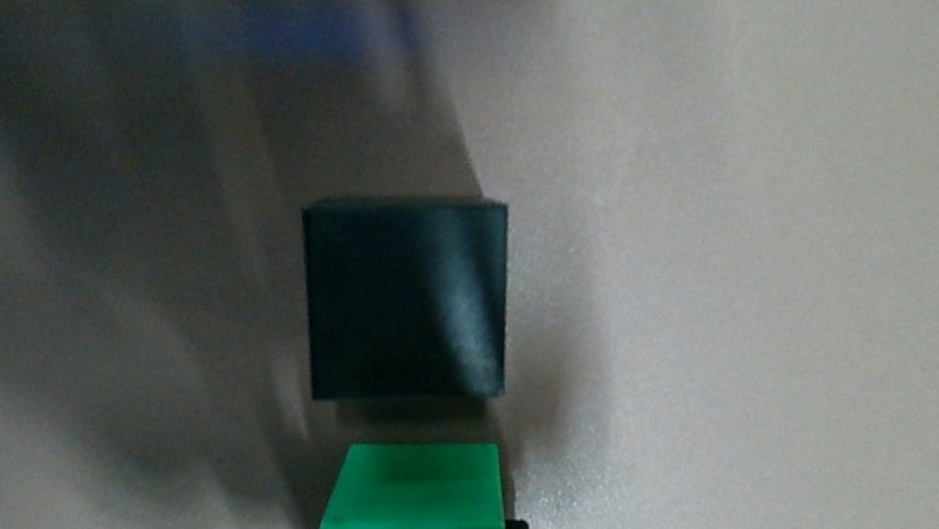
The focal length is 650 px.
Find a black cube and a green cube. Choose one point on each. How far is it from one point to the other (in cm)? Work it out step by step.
Black cube: at (404, 272), depth ~ 11.6 cm
Green cube: at (416, 523), depth ~ 12.4 cm
Gap across the image ~ 4.7 cm
Depth gap = 12.4 - 11.6 = 0.8 cm
Distance = sqrt(gap across the image**2 + depth gap**2) = sqrt(4.7**2 + 0.8**2) = 4.8 cm
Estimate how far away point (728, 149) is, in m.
0.149
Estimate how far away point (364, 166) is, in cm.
14.2
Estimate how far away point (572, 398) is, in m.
0.158
